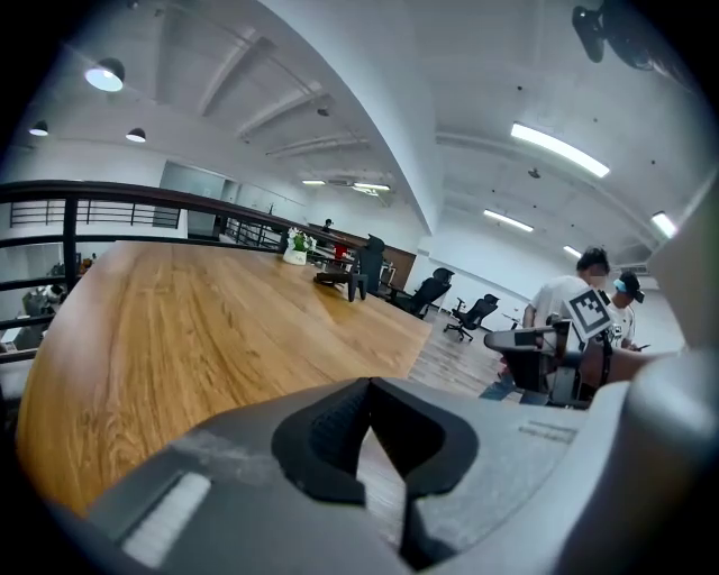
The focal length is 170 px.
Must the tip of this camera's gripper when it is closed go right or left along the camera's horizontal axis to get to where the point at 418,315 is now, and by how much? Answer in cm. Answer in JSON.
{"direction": "right", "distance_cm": 70.4}

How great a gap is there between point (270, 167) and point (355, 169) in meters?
3.007

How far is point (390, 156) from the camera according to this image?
1.619 m

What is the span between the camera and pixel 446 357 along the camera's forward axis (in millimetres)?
2148

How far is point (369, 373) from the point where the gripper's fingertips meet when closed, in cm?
19.9

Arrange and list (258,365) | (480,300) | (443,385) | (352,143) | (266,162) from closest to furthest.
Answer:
(258,365)
(443,385)
(480,300)
(352,143)
(266,162)

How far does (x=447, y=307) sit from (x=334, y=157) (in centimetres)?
527.7

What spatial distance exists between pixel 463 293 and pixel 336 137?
16.597 feet

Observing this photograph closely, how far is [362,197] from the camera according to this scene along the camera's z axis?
17.128 feet

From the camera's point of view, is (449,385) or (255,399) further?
(449,385)

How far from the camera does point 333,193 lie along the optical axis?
5.558 m

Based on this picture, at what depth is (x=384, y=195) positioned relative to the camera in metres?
4.950

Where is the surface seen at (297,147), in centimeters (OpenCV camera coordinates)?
(-189.0, -424.1, 389.3)

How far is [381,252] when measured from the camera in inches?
74.80

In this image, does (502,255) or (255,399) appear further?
(502,255)

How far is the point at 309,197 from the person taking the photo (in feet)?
18.585

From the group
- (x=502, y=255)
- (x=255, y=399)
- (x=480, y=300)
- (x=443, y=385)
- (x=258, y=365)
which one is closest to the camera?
(x=255, y=399)

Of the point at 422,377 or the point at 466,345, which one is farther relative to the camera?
the point at 466,345

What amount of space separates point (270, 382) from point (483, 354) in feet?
11.974

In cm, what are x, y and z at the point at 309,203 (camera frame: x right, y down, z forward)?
(-199.0, -337.9, 587.1)

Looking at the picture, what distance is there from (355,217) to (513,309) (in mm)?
5443

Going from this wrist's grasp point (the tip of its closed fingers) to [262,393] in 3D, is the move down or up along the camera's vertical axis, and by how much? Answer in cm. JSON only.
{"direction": "down", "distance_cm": 7.0}

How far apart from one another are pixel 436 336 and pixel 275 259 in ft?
9.276

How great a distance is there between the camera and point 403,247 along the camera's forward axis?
485.9 centimetres

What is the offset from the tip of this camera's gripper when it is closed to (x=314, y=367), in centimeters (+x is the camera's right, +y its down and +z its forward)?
(-8.4, 6.6, 14.1)

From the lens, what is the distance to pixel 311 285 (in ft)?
2.086

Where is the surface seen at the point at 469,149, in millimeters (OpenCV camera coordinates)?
(1884, -2518, 2167)
